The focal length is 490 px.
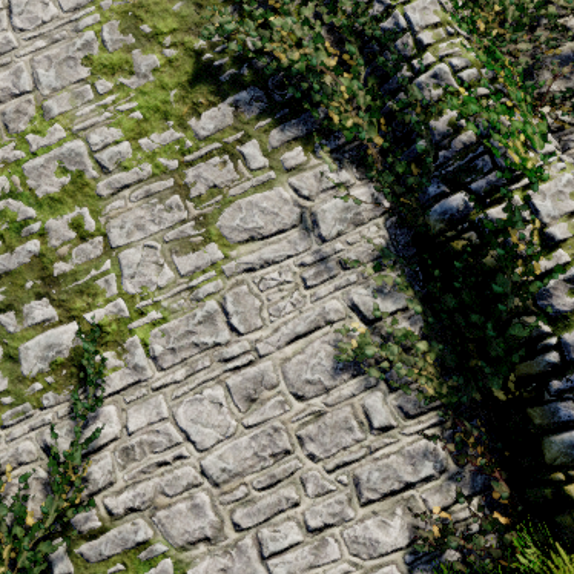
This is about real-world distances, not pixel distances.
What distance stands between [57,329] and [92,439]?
1.73 meters

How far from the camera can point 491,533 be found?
7.01 metres

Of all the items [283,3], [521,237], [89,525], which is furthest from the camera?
[283,3]

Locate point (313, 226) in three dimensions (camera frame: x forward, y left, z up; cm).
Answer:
(754, -38, 94)

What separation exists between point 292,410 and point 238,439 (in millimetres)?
883

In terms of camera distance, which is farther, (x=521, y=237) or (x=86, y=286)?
(x=86, y=286)

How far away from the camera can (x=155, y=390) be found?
7.23 m

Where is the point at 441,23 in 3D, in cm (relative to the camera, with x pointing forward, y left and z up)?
(735, -227, 394)

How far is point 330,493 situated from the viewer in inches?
283

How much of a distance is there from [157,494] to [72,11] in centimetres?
788

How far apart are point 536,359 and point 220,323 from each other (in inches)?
167

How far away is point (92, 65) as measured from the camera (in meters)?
7.68

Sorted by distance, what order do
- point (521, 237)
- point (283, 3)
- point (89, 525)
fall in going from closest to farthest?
point (521, 237), point (89, 525), point (283, 3)

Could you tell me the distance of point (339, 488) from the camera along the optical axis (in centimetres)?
720

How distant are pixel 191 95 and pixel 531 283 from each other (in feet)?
18.5

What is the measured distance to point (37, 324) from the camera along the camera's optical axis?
286 inches

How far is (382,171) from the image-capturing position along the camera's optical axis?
25.1 feet

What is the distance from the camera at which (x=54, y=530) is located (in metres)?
7.00

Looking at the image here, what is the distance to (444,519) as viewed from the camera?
721 cm

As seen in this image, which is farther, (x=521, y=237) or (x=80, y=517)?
(x=80, y=517)

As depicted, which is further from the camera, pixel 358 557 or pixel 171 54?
pixel 171 54

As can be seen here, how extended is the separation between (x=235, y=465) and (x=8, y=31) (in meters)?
7.98

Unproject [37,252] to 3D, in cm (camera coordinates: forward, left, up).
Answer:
(737, 394, 55)
